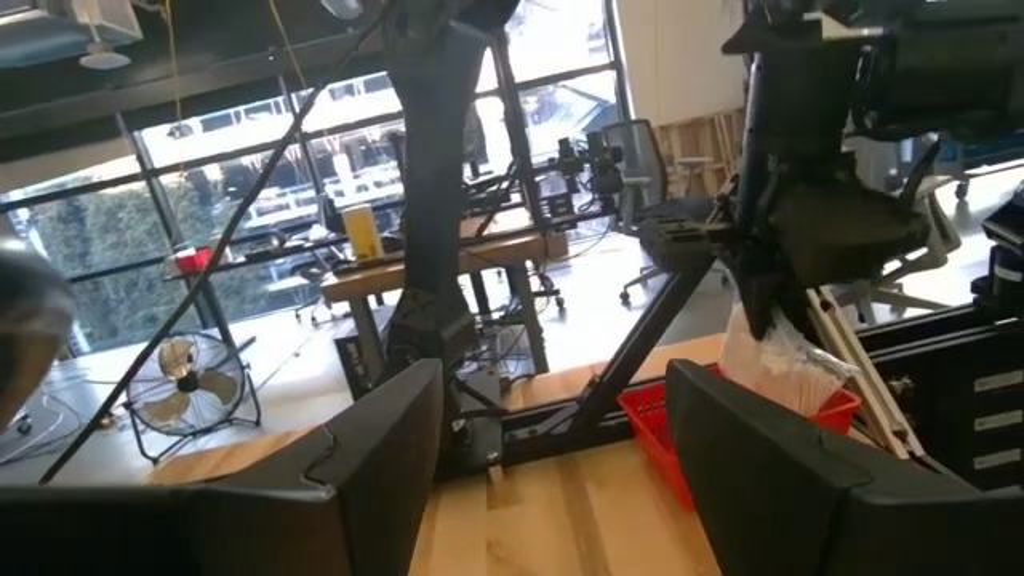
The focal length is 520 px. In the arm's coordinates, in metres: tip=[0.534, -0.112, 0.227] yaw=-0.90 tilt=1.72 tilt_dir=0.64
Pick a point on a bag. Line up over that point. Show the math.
Bag: pixel (784, 360)
Spot straight below the gripper: below the picture
Gap right in the picture: about 0.179 m
Gap up in the picture: about 0.295 m
Picture right, in the arm's axes = (cos(yaw), sin(yaw)) = (cos(-0.90), sin(-0.90)) = (0.622, -0.783)
Picture up, in the arm's axes = (-sin(yaw), cos(yaw)) = (0.783, 0.622)
Move = gap right * picture right + gap up * picture up = 0.179 * (0.622, -0.783) + 0.295 * (0.783, 0.622) = (0.342, 0.043) m
Target = tip + move = (0.534, -0.112) + (0.342, 0.043) = (0.876, -0.069) m
Length of the move = sqrt(0.342^2 + 0.043^2) = 0.345 m
Lined up before the move (within 0.02 m)? 0.345 >= 0.02, so no
